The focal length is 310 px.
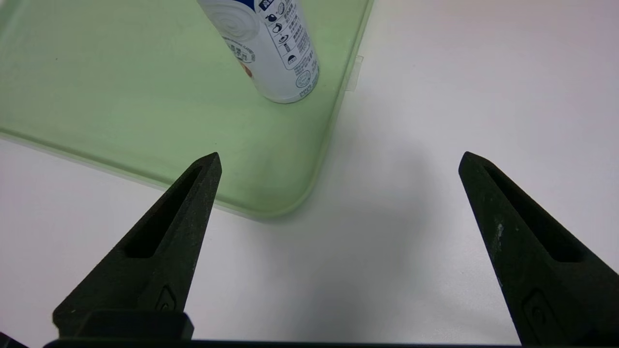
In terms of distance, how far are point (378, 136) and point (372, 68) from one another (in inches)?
2.17

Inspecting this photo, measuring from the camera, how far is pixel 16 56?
315 millimetres

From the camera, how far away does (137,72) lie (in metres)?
0.277

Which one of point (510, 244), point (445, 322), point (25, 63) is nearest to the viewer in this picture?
point (510, 244)

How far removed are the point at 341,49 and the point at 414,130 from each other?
0.086 m

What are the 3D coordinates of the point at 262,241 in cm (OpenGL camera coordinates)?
(-3.4, -4.5, -21.6)

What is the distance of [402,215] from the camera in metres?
0.202

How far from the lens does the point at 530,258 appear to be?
0.076m

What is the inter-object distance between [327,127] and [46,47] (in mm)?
304

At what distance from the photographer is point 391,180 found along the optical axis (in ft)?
0.686

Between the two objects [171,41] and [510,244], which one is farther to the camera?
[171,41]

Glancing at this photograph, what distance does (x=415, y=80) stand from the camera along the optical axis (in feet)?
0.736

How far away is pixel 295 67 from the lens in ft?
0.648

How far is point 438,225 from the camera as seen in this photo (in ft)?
0.642

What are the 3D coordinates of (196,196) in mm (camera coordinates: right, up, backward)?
(-35, -6, -95)

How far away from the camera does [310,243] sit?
20.9cm

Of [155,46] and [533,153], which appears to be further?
[155,46]

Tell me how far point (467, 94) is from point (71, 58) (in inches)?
13.88

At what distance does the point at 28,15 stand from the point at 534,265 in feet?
1.554

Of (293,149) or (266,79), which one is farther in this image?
(293,149)

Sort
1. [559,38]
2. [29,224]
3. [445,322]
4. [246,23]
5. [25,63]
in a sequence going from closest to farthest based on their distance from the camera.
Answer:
[246,23]
[445,322]
[559,38]
[29,224]
[25,63]

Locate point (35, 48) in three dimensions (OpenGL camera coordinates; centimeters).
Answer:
(-27.8, 12.9, -31.3)

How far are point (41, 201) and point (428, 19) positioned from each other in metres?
0.348
